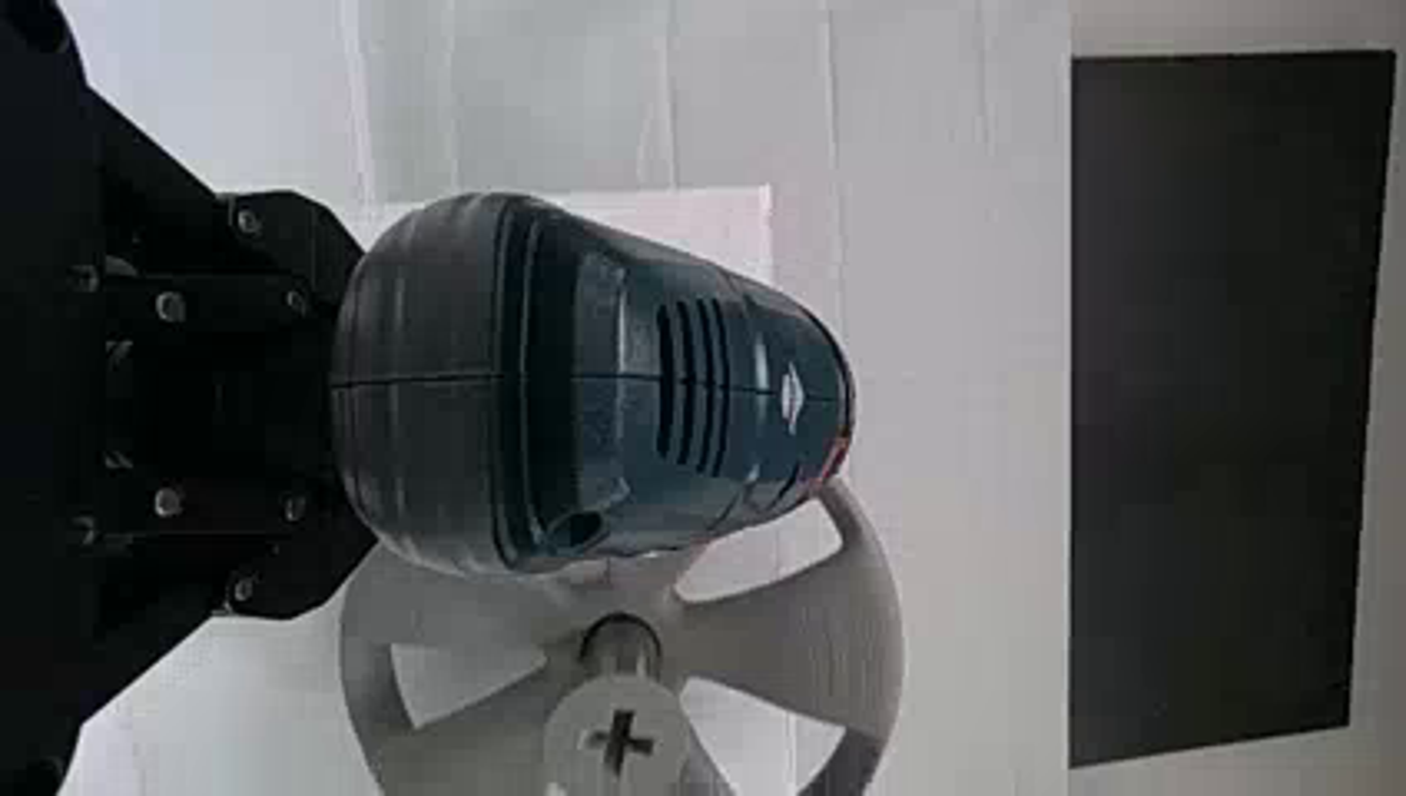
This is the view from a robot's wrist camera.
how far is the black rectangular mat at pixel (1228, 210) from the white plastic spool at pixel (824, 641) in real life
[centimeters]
120.3cm
